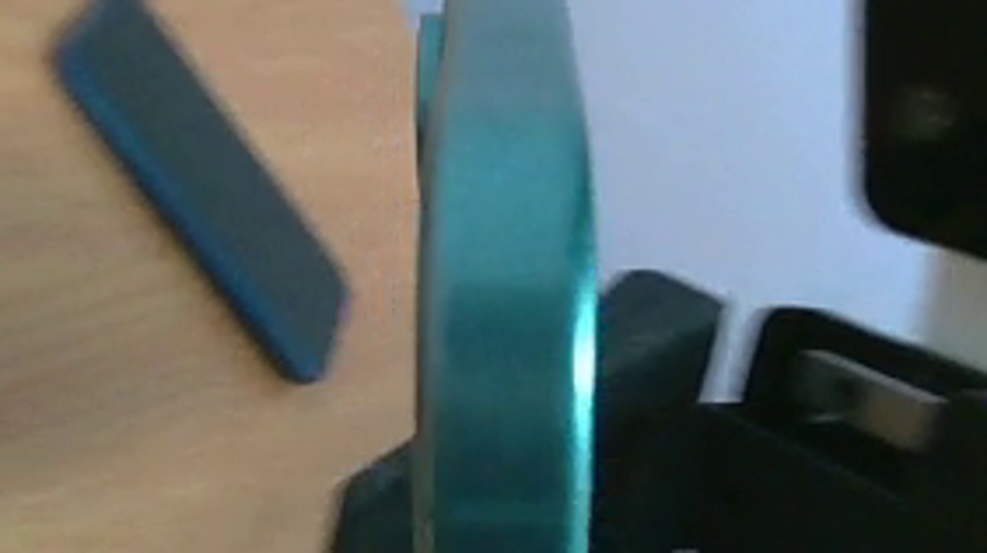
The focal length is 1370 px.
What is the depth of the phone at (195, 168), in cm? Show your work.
Actual size ≈ 14.9 cm
Edges: (82, 15), (331, 353)
Size in pixels = √((331 − 82)² + (353 − 15)²) = 420 px
Distance from the camera = focal length × actual size / size in pixels = 1370 × 14.9 / 420 = 48.6 cm
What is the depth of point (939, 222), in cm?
20.1
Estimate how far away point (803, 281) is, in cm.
74.2
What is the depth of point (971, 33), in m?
0.187
